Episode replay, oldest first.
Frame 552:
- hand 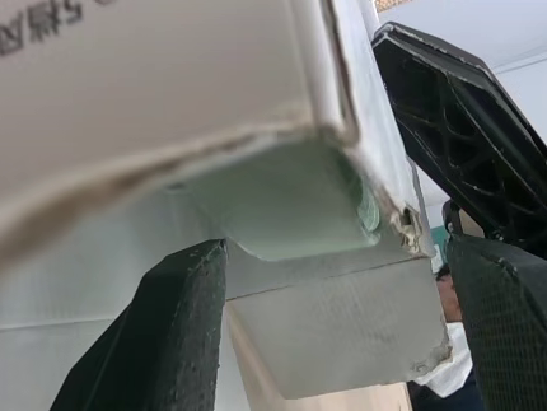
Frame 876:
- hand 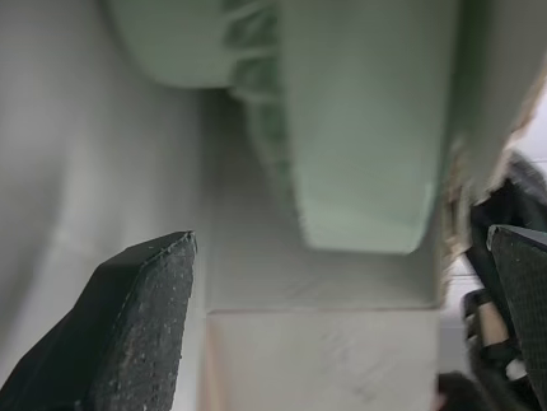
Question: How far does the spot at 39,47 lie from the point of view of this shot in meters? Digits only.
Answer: 0.107

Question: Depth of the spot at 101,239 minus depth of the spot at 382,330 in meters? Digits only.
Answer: -0.057

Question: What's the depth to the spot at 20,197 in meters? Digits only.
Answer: 0.099

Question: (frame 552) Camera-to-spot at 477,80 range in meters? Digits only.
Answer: 0.119

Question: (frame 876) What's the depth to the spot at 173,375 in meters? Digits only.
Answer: 0.092

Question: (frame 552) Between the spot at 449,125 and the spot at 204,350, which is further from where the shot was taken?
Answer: spot at 449,125

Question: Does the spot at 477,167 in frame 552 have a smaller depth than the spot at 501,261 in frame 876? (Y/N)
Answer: N.

